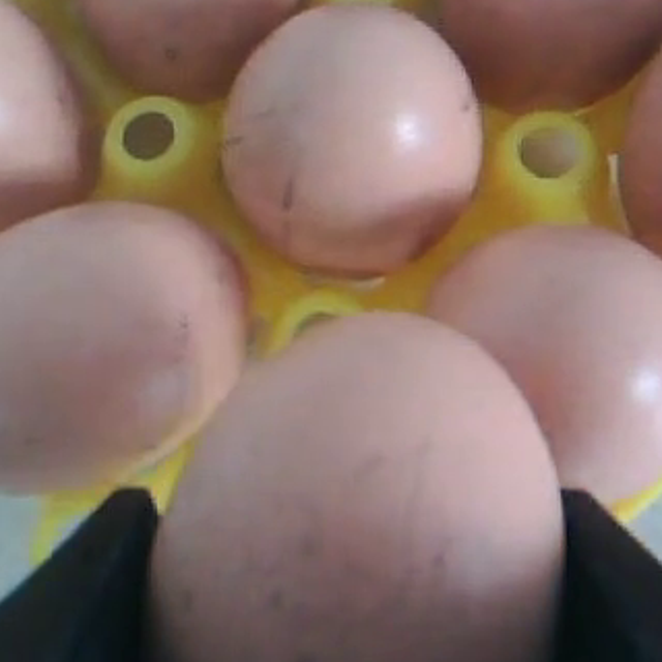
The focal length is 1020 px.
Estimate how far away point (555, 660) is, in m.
0.105
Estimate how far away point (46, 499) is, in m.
0.166
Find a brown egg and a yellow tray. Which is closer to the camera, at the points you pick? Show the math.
Brown egg: at (356, 576), depth ≈ 9.0 cm
Yellow tray: at (160, 147), depth ≈ 18.0 cm
Compare the depths: 9.0 < 18.0
Closer to the camera: brown egg
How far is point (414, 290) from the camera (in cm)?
16.9
